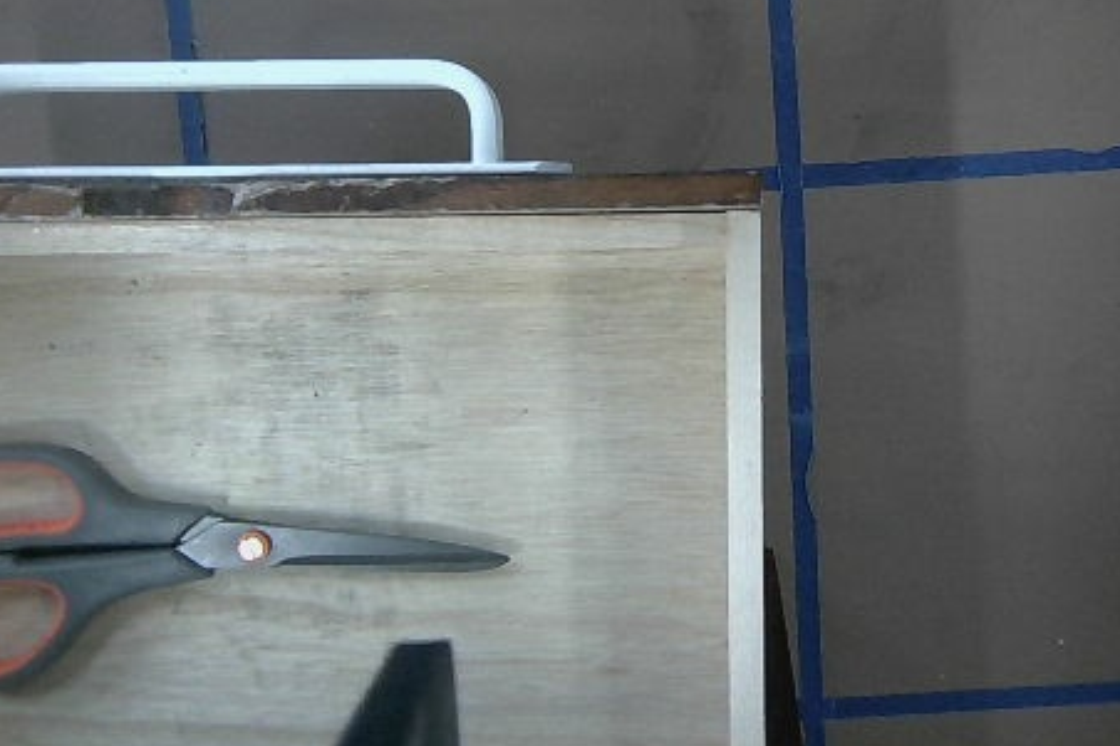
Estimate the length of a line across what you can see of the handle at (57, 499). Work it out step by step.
True size ≈ 3.1 cm
Edge pixels: (54, 448), (61, 547)
Apparent size = √((61 − 54)² + (547 − 448)²) = 99 px
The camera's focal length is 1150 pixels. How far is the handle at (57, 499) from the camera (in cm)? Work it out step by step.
Distance = focal length × true size / apparent size = 1150 × 3.1 / 99 = 36.0 cm
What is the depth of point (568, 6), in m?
0.465
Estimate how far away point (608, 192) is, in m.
0.302
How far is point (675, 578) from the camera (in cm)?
37.3
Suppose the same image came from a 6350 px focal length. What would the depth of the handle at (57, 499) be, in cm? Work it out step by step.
Distance = focal length × true size / apparent size = 6350 × 3.1 / 99 = 198.8 cm
